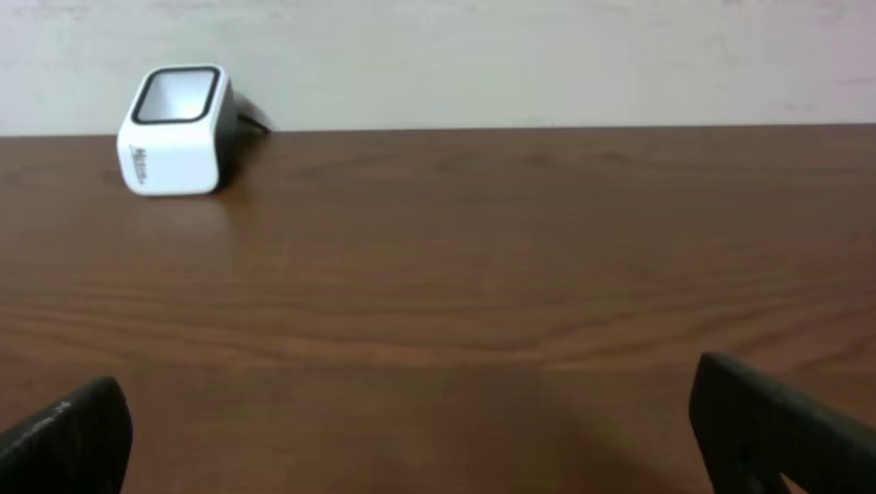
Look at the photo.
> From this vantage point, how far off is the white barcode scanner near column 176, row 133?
Maybe 19 inches.
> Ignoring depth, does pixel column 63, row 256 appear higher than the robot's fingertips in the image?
Yes.
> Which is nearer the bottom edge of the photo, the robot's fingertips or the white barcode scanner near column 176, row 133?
The robot's fingertips are closer to the bottom edge than the white barcode scanner near column 176, row 133.
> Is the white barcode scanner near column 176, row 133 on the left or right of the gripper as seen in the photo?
Should be left.
